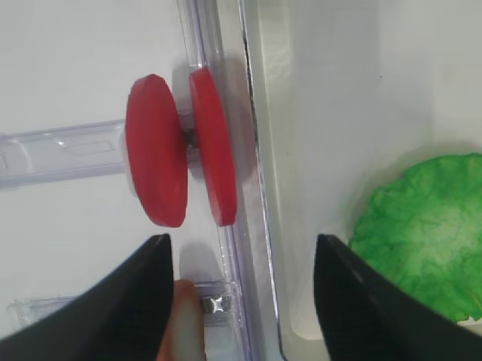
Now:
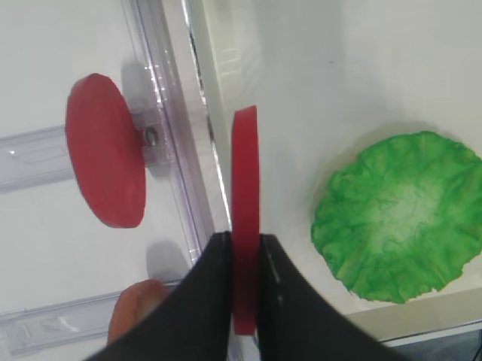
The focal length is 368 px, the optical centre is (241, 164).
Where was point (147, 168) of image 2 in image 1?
[189, 169]
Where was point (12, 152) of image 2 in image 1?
[61, 143]
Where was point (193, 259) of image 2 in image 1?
[225, 261]
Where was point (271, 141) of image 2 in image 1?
[314, 152]
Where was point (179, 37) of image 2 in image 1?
[232, 42]
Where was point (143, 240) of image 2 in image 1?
[178, 239]
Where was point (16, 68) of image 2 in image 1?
[73, 63]
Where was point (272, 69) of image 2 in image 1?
[321, 80]
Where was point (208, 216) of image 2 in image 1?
[243, 221]
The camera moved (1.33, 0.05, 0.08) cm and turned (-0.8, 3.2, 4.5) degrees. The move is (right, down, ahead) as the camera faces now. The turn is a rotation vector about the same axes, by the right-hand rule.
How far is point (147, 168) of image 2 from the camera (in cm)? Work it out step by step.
In image 1: (189, 169)
Lens distortion: small
Without the rotation = (189, 169) rotated by (0.8, -3.2, -4.5) degrees = (168, 169)
Disparity in x = 168 - 147 = 21 px
Pixels from centre = 168 - 241 = -73 px
Depth = (focal length * move right - pixels from centre * move ahead) / disparity = (368 * 1.33 - (-73) * 0.08) / 21 = (489.44 - (-5.84)) / 21 = 495.28 / 21 = 23.6 cm
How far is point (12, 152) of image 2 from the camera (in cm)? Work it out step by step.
In image 1: (61, 143)
Lens distortion: small
Without the rotation = (61, 143) rotated by (0.8, -3.2, -4.5) degrees = (33, 153)
Disparity in x = 33 - 12 = 21 px
Pixels from centre = 33 - 241 = -208 px
Depth = (focal length * move right - pixels from centre * move ahead) / disparity = (368 * 1.33 - (-208) * 0.08) / 21 = (489.44 - (-16.64)) / 21 = 506.08 / 21 = 24.1 cm
